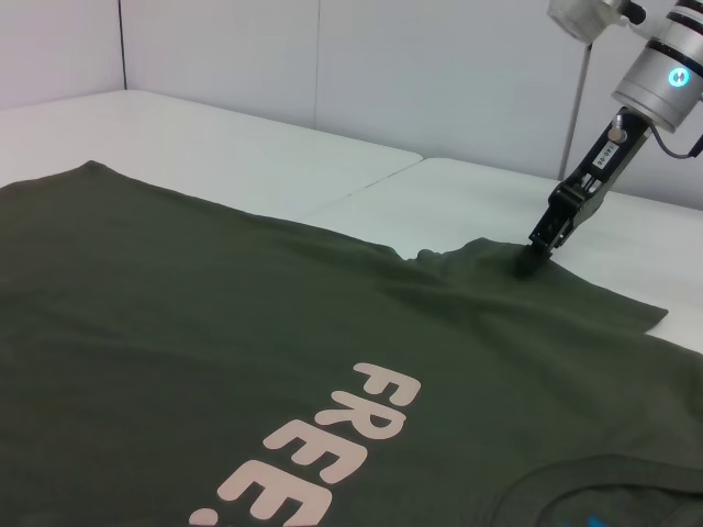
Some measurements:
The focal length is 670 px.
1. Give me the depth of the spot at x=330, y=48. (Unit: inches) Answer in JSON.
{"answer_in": 37.2}
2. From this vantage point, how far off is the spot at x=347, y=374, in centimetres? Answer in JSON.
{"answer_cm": 42.8}
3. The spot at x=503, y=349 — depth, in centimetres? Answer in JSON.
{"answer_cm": 46.1}
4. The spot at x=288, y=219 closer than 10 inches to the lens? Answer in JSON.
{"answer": false}
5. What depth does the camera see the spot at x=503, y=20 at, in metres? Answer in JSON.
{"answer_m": 0.818}
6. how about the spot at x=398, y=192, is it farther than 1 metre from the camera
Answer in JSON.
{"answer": false}
